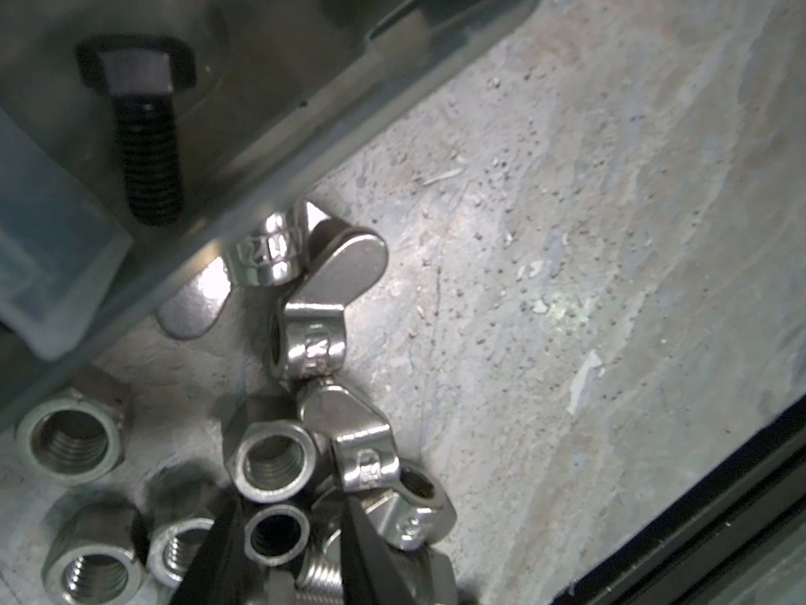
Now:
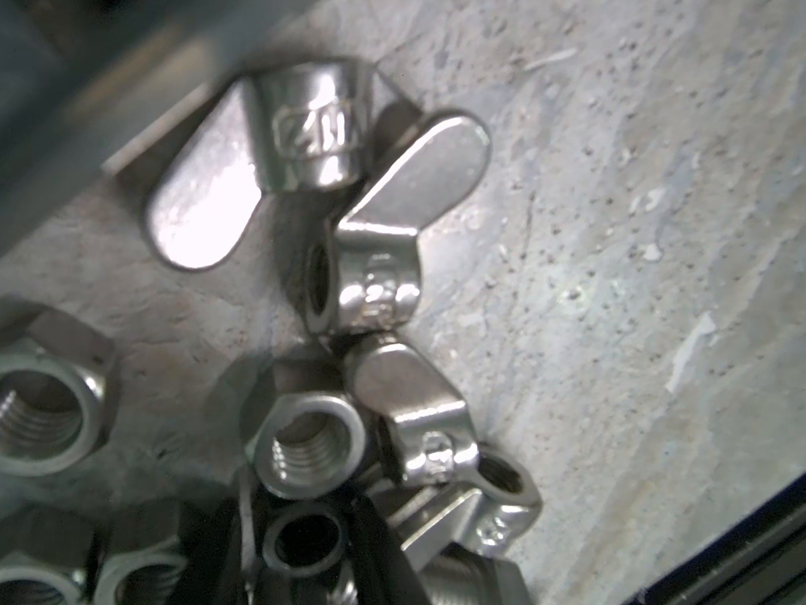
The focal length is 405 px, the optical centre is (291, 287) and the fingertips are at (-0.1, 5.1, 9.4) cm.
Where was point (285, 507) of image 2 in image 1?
[257, 508]
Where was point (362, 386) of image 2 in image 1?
[310, 416]
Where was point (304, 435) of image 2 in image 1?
[271, 454]
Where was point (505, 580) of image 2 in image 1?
[436, 568]
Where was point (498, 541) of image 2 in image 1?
[412, 536]
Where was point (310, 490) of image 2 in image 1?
[275, 495]
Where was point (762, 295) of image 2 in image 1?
[636, 335]
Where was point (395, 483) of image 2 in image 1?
[340, 488]
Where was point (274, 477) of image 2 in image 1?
[248, 485]
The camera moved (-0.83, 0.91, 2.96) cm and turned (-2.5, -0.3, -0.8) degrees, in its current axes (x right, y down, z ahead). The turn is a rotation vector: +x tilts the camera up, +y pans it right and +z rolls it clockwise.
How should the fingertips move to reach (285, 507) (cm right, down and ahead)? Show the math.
Match in image 1: (257, 508)
Lens distortion: small
Without the rotation = (257, 508) rotated by (2.5, 0.3, 0.8) degrees = (257, 485)
Disparity in x = 257 - 285 = -28 px
Pixels from centre = 257 - 291 = -34 px
Depth = (focal length * move right - pixels from centre * move ahead) / disparity = (405 * (-0.83) - (-34) * 2.96) / (-28) = (-336.15 - (-100.64)) / (-28) = -235.51 / (-28) = 8.4 cm
Right of the camera: about -0.1 cm
Down from the camera: about 4.3 cm
From the fingertips = (right, down, depth) - fingertips = (-0.1, 4.3, 8.4) - (-0.1, 5.1, 9.4) = (0.0, -0.8, -1.0) cm
Is that point where the fingertips would close? maybe
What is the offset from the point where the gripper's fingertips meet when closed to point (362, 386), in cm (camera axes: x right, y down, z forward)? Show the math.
Match in image 1: (310, 416)
Lens distortion: small
Without the rotation = (310, 416) rotated by (2.5, 0.3, 0.8) degrees = (310, 397)
Disparity in x = 310 - 362 = -52 px
Pixels from centre = 310 - 291 = 19 px
Depth = (focal length * move right - pixels from centre * move ahead) / disparity = (405 * (-0.83) - 19 * 2.96) / (-52) = (-336.15 - 56.24) / (-52) = -392.39 / (-52) = 7.5 cm
Right of the camera = (x - centre x) * depth / focal length = (362 - 291) * 7.5 / 405 = 1.3 cm
Down from the camera = (y - centre y) * depth / focal length = (386 - 287) * 7.5 / 405 = 1.8 cm
From the fingertips = (right, down, depth) - fingertips = (1.3, 1.8, 7.5) - (-0.1, 5.1, 9.4) = (1.4, -3.3, -1.9) cm
Is that point where the fingertips would close? no
